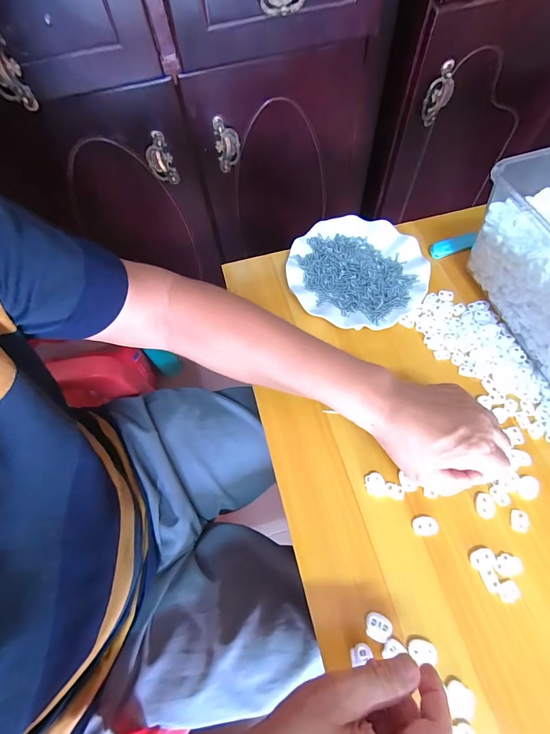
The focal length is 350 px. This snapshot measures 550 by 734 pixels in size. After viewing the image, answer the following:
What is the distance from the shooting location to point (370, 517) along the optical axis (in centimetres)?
35.2

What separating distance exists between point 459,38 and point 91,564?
0.800 meters

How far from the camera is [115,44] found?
0.430 m

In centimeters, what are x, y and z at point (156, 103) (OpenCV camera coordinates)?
(-17.4, -38.8, 51.0)

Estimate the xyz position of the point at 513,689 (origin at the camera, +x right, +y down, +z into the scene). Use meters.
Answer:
(0.195, 0.263, 0.283)

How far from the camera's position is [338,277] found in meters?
0.468

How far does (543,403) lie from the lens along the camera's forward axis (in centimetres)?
38.8

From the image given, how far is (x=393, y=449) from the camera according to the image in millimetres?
308

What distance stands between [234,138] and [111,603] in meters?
0.655

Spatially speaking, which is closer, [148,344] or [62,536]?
[62,536]

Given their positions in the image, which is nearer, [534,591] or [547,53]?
[534,591]

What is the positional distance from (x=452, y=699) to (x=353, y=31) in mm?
770

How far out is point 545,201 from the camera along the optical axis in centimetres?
40.9

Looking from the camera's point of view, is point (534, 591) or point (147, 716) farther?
point (147, 716)

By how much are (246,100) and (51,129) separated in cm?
30.6

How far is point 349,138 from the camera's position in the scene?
0.646 m

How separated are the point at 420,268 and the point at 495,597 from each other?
370mm

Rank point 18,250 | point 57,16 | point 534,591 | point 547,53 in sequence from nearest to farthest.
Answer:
point 18,250, point 534,591, point 57,16, point 547,53

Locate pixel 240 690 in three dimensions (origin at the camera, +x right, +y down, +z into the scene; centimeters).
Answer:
(-3.6, 33.6, 35.9)

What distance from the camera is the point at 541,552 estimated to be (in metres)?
0.326

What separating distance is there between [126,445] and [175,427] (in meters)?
0.064

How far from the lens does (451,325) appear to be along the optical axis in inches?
17.36

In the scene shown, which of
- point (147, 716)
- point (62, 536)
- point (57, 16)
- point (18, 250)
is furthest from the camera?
point (57, 16)
